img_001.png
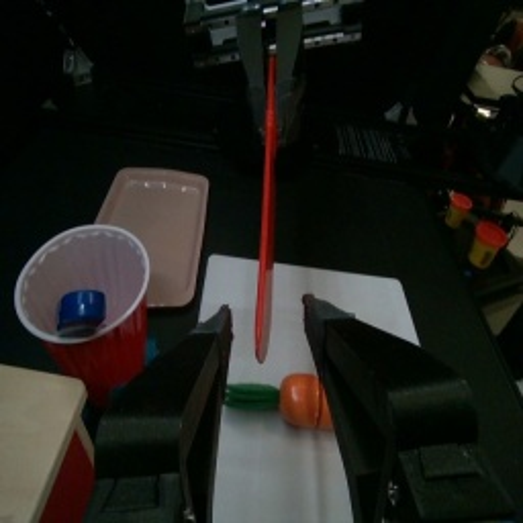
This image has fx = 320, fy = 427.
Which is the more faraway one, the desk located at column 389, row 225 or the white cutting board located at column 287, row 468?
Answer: Farther: the desk
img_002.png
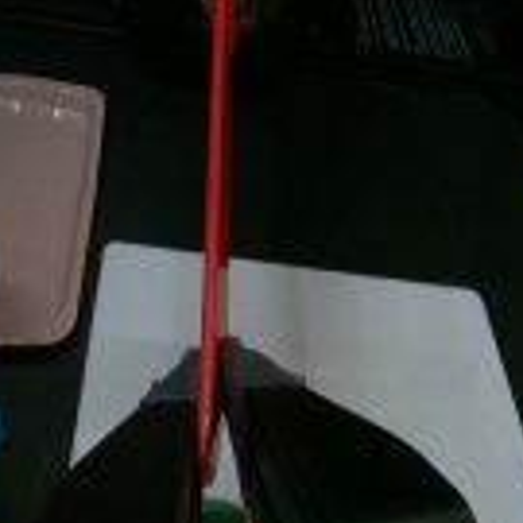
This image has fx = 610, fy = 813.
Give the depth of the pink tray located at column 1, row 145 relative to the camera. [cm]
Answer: 51.7 centimetres.
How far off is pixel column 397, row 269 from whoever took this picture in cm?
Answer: I'd say 51.6 centimetres.
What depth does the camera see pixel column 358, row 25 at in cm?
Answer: It's roughly 73.7 centimetres from the lens.
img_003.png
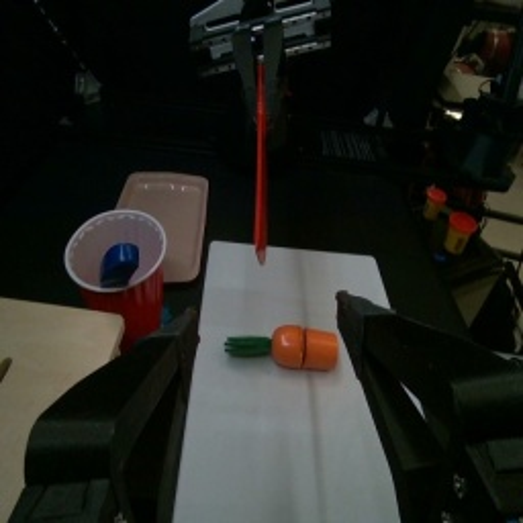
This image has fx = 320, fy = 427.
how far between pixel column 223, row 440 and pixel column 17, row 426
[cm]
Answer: It's about 19.3 centimetres.
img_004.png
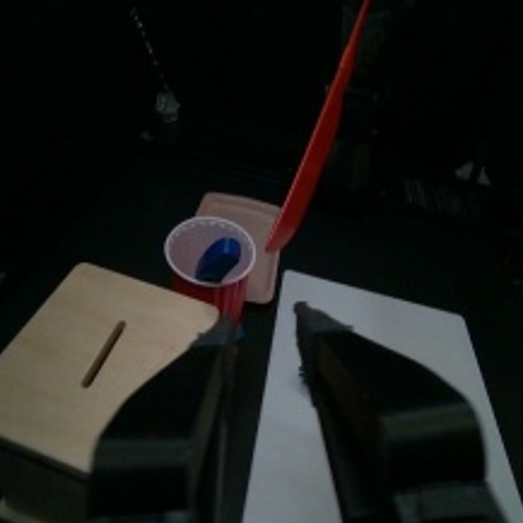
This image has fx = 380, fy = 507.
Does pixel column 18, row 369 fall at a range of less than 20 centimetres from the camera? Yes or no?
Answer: No
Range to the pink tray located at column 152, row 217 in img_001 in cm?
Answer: Roughly 53.0 centimetres.
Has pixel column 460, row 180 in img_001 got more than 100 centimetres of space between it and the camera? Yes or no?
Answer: No
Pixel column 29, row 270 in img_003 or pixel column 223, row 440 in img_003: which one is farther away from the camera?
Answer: That's pixel column 29, row 270 in img_003.
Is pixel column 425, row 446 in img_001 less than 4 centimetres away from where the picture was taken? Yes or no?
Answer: No
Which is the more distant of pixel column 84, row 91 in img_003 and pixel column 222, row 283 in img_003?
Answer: Pixel column 84, row 91 in img_003 is further.
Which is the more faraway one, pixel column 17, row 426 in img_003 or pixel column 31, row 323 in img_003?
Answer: Looks like pixel column 31, row 323 in img_003.
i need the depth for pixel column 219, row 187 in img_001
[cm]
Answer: 60.4 centimetres, roughly.
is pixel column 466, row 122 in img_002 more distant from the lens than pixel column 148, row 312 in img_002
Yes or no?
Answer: Yes
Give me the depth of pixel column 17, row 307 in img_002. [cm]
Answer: Its depth is about 42.1 centimetres.
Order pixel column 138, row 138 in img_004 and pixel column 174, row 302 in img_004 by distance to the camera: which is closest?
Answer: Should be pixel column 174, row 302 in img_004.
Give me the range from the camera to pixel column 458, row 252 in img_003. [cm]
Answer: I'd say 92.0 centimetres.
